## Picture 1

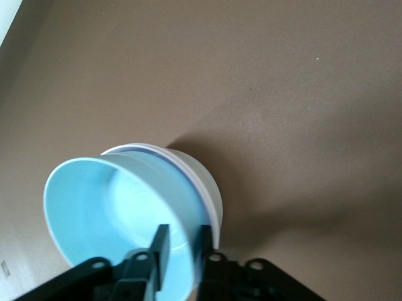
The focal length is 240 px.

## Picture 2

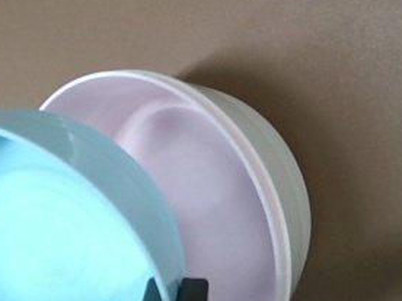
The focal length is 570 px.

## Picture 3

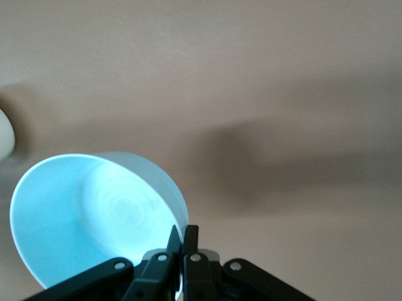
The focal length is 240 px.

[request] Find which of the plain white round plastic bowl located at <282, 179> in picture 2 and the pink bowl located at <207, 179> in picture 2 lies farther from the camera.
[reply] the pink bowl
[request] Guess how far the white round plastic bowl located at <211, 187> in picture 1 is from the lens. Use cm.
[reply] approximately 18.8 centimeters
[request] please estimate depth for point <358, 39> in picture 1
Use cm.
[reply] approximately 15.0 centimeters
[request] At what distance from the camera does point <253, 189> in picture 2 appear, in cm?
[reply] approximately 22.6 centimeters
